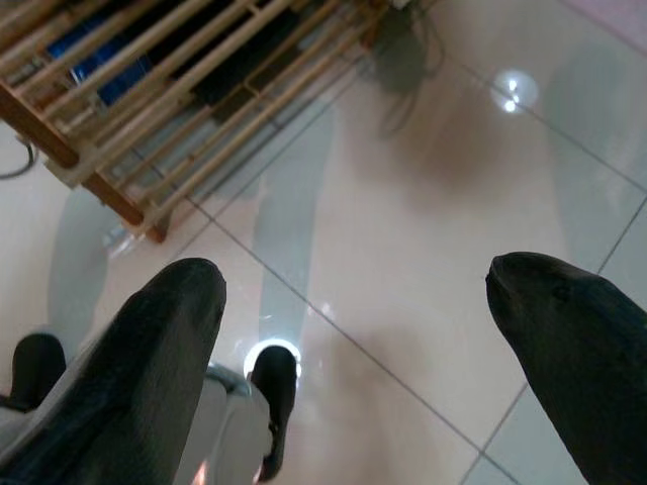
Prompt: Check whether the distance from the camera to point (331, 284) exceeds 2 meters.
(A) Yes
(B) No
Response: B

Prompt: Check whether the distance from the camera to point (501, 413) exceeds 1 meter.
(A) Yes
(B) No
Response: B

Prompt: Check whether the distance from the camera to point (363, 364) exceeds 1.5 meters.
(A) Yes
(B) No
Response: B

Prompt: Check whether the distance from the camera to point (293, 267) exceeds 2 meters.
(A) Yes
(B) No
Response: B

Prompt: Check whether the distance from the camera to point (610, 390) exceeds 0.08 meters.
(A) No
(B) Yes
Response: A

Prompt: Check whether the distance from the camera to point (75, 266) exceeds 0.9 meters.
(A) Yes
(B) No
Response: B

